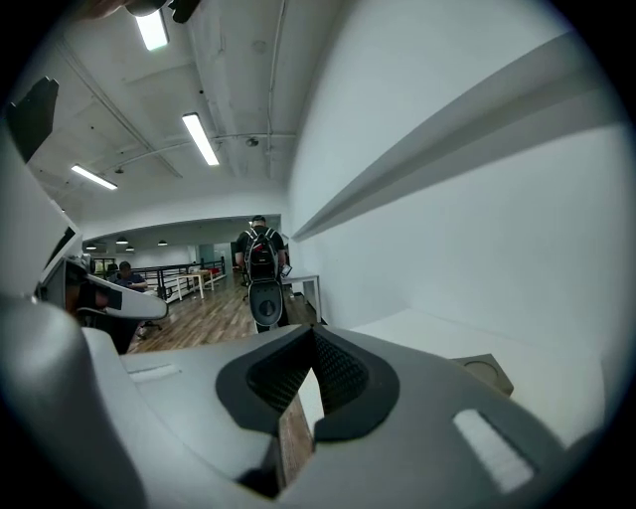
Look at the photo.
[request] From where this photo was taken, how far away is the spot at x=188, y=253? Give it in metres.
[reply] 4.764
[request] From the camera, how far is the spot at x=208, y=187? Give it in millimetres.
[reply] 3259
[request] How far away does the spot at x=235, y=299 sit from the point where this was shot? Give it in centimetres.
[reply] 374.2
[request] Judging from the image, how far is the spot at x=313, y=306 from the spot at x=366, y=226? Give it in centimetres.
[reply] 209.4
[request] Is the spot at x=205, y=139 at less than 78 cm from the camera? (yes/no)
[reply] no
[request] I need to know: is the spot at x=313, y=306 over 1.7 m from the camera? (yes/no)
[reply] yes
